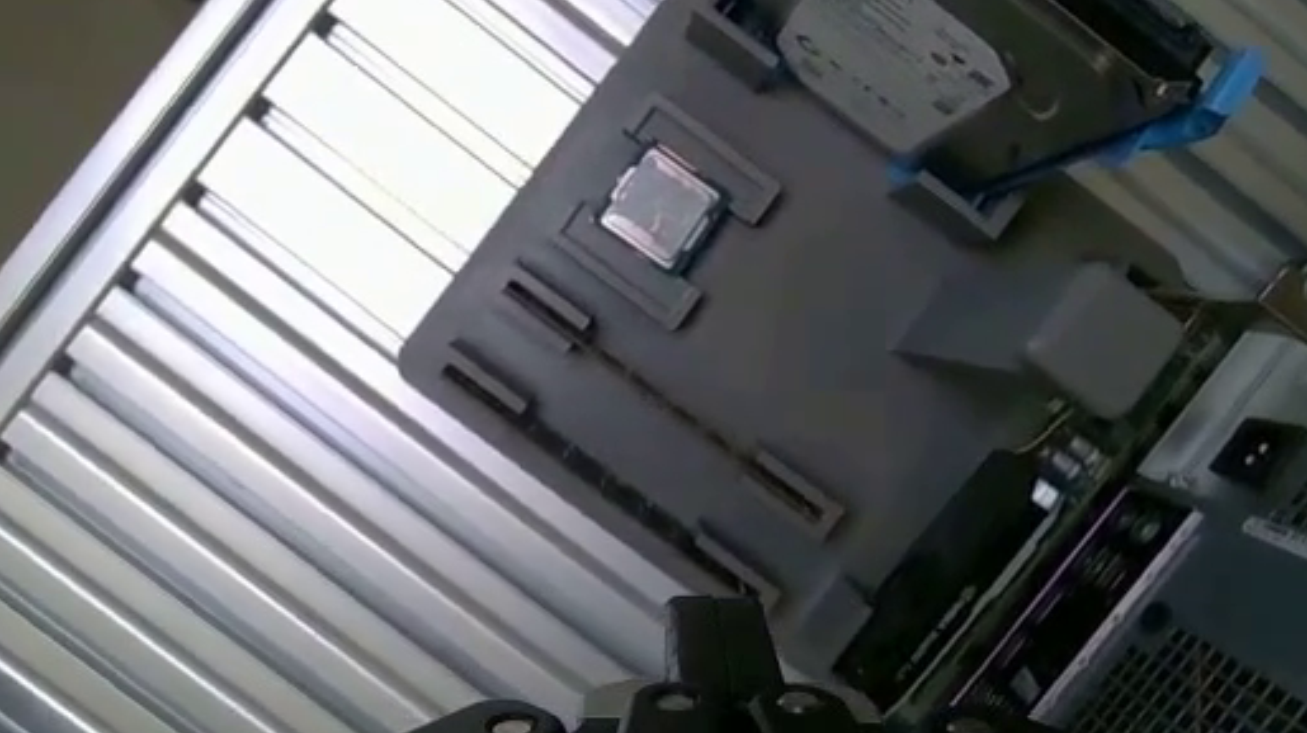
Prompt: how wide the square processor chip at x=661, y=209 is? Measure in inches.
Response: about 1.4 inches

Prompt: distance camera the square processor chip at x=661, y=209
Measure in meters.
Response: about 0.351 meters

